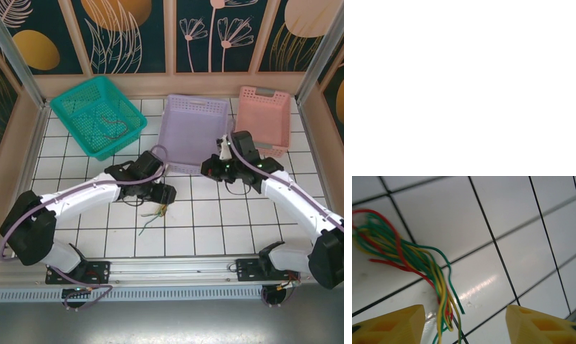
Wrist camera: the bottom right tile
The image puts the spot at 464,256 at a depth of 0.183 m.
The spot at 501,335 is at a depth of 0.213 m.
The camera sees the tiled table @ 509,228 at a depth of 0.205 m.
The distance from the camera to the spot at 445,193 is 0.169 m.
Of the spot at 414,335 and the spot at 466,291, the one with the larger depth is the spot at 466,291.
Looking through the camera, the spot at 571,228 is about 0.254 m away.
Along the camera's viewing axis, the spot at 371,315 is 0.150 m out.
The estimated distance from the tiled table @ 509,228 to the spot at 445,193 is 0.104 m.
